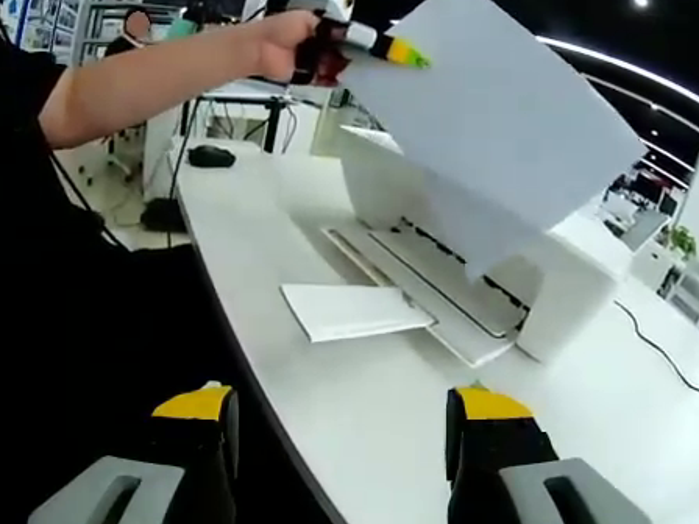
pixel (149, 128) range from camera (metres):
1.686
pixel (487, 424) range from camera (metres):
0.080
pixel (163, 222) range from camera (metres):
1.678
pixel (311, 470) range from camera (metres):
0.174
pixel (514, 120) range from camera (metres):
0.282
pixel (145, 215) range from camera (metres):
1.640
